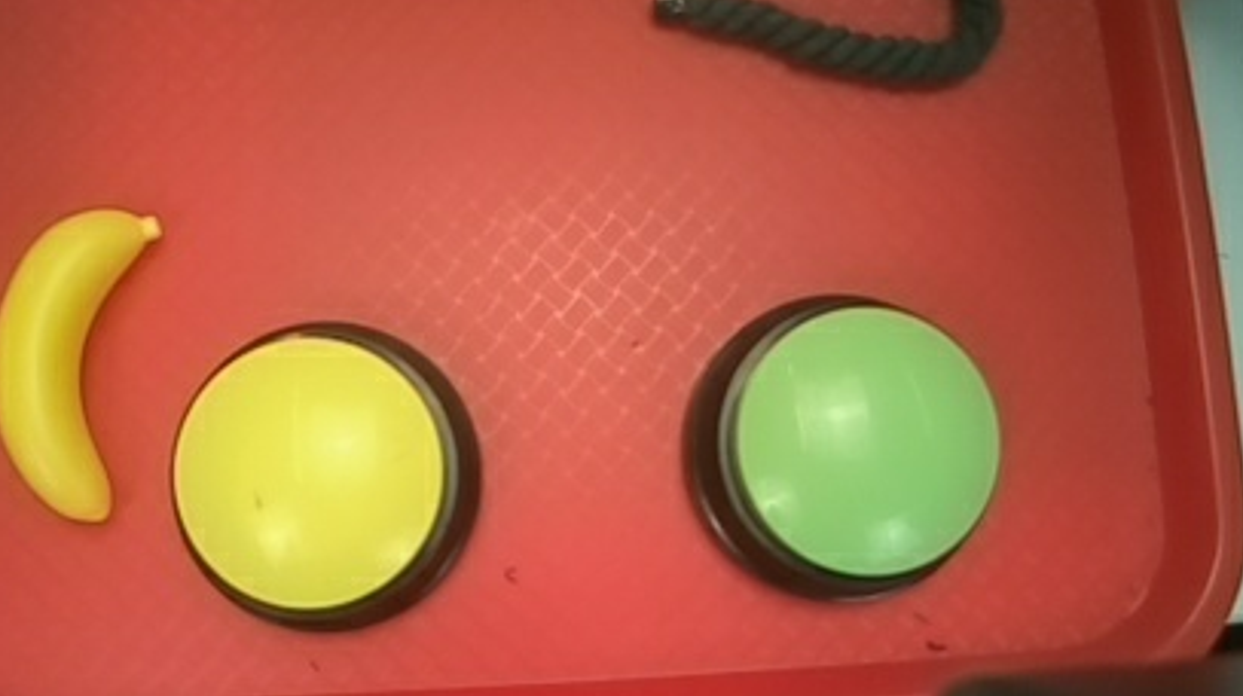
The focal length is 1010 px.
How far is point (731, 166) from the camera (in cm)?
30.4
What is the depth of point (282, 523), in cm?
25.8
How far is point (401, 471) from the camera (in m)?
0.261
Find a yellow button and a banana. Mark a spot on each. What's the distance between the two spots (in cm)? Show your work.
Yellow button: pixel (313, 453), depth ≈ 26.0 cm
Banana: pixel (83, 254), depth ≈ 27.9 cm
Gap across the image ≈ 8.9 cm
Depth gap = 27.9 − 26.0 = 1.9 cm
Straight-line distance = √(gap across the image² + depth gap²) = √(8.9² + 1.9²) = 9.1 cm
